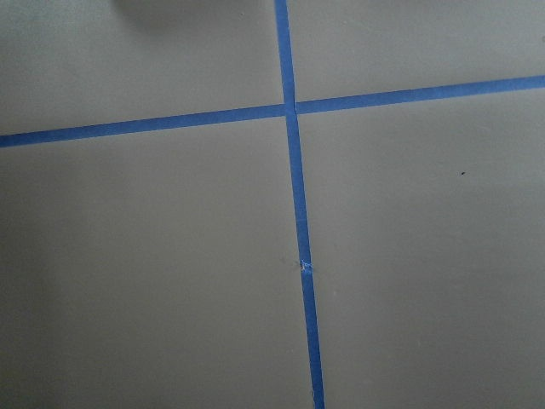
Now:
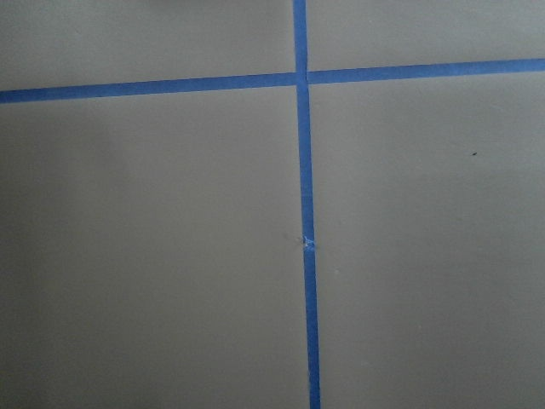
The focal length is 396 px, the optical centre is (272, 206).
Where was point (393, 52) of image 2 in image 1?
[378, 79]
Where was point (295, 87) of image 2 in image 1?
[284, 117]
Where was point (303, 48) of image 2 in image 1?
[290, 80]
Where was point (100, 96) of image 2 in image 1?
[100, 135]
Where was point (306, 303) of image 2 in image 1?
[306, 325]
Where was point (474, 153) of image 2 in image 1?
[463, 173]
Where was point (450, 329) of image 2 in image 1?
[450, 345]
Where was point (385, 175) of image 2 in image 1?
[376, 197]
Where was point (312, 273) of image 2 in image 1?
[310, 295]
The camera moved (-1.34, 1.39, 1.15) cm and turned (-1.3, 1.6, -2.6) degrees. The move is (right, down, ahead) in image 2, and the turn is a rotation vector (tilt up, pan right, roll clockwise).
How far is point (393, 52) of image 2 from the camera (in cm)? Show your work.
Same point in image 1: (378, 79)
Lens distortion: small
Corrected for the turn = (378, 79) rotated by (1.3, -1.6, 2.6) degrees = (373, 75)
Shift in y = 75 - 52 = 23 px
Pixels from centre = 75 - 206 = -131 px
Depth = (focal length * move down - pixels from centre * move ahead) / shift = (396 * 1.39 - (-131) * 1.15) / 23 = (550.44 - (-150.65)) / 23 = 701.09 / 23 = 30.5 cm
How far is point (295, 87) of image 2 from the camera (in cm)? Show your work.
Same point in image 1: (284, 117)
Lens distortion: small
Corrected for the turn = (284, 117) rotated by (1.3, -1.6, 2.6) degrees = (277, 108)
Shift in y = 108 - 87 = 21 px
Pixels from centre = 108 - 206 = -98 px
Depth = (focal length * move down - pixels from centre * move ahead) / shift = (396 * 1.39 - (-98) * 1.15) / 21 = (550.44 - (-112.7)) / 21 = 663.14 / 21 = 31.6 cm
